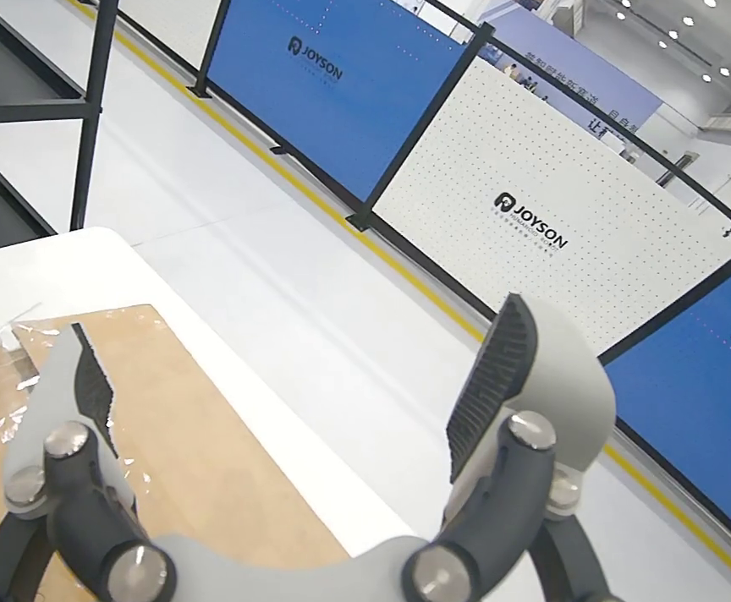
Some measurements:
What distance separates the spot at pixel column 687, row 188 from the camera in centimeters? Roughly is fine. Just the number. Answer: 189
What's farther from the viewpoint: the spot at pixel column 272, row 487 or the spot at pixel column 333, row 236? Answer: spot at pixel column 333, row 236
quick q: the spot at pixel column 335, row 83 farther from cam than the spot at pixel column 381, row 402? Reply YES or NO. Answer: YES
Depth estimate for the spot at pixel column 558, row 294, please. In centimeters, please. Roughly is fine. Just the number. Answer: 220
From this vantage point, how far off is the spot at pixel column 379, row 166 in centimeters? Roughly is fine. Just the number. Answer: 231
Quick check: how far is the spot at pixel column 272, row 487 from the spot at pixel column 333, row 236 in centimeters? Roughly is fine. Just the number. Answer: 197
